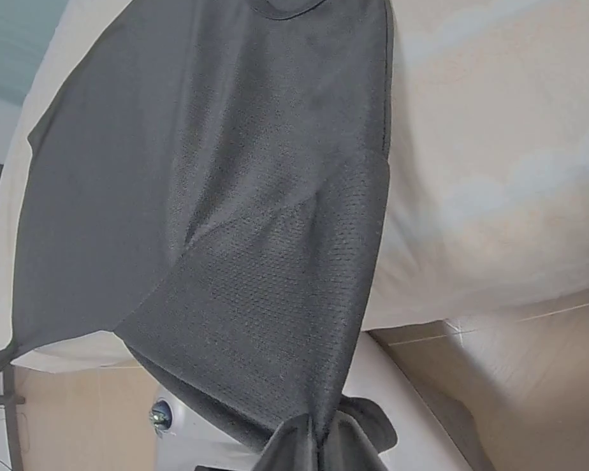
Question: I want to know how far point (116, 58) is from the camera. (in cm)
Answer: 32.3

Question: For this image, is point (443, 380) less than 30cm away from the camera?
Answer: no

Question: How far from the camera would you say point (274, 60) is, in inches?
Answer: 7.0

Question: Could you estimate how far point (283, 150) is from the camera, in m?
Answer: 0.160

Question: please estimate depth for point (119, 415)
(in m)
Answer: 0.953

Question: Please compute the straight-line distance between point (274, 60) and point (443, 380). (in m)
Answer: 0.481

